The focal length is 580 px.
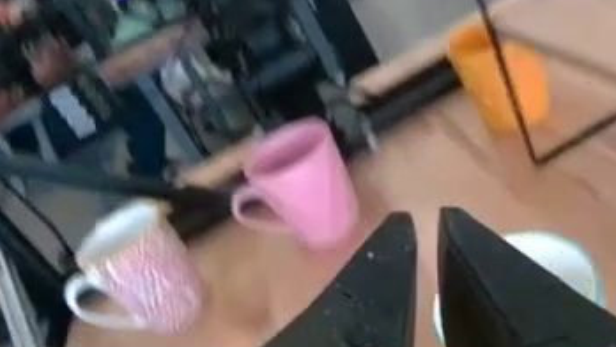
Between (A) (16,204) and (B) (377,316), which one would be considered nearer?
(B) (377,316)

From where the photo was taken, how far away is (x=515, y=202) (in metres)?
0.49

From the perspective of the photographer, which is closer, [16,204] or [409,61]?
[16,204]

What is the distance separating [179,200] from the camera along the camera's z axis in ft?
2.27

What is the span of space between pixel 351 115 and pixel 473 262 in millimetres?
635

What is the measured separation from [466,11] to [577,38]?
277.3cm

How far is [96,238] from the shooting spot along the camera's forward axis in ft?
1.88

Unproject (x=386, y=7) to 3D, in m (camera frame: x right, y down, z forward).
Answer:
(0.502, -1.046, 3.571)

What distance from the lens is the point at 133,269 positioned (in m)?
0.53

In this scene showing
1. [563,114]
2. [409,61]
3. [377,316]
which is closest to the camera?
[377,316]

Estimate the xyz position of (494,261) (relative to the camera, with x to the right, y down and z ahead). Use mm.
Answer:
(27, 13, 82)

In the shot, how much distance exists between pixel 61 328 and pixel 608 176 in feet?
1.94

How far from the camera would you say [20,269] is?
2.199 ft

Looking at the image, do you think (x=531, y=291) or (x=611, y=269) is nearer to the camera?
(x=531, y=291)

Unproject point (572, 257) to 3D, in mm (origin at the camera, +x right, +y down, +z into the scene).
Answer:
(131, 42, 275)

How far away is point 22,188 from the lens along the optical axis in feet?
2.16

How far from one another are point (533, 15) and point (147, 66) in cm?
171.1

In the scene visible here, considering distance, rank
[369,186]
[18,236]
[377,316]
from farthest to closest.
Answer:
[18,236], [369,186], [377,316]

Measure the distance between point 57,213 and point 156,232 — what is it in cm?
25.5

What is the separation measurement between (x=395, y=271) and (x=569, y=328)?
0.02 m

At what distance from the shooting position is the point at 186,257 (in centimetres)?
57.5

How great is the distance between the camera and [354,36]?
2.59 metres

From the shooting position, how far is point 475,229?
0.312 ft
